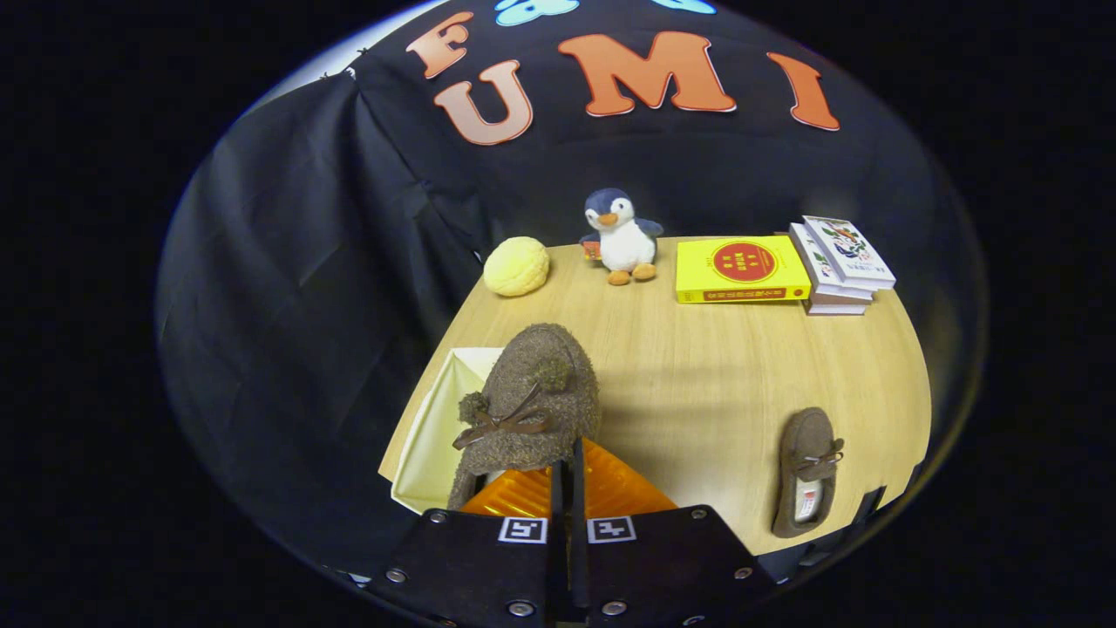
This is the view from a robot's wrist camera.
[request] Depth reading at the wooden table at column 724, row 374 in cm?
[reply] 41.0 cm or so.
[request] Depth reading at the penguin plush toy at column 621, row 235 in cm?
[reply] 56.9 cm or so.
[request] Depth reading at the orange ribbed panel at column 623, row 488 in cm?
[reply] 9.0 cm or so.
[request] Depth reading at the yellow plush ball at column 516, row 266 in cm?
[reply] 63.6 cm or so.
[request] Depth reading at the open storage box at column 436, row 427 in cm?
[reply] 34.7 cm or so.
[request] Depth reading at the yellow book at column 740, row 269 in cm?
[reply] 47.6 cm or so.
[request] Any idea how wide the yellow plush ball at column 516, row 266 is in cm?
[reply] I'd estimate 15.5 cm.
